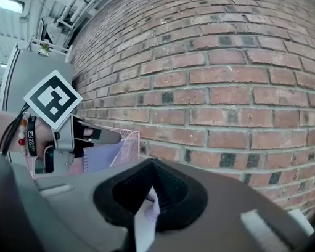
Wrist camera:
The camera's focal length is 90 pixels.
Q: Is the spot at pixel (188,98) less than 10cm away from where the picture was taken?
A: no
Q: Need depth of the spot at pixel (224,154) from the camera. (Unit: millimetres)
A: roughly 224mm
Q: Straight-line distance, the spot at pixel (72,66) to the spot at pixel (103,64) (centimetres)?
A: roughly 41.3cm
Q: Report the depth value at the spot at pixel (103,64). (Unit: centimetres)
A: roughly 42.7cm
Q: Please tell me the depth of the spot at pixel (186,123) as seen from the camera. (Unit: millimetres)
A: roughly 263mm
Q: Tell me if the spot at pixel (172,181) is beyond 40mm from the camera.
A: yes
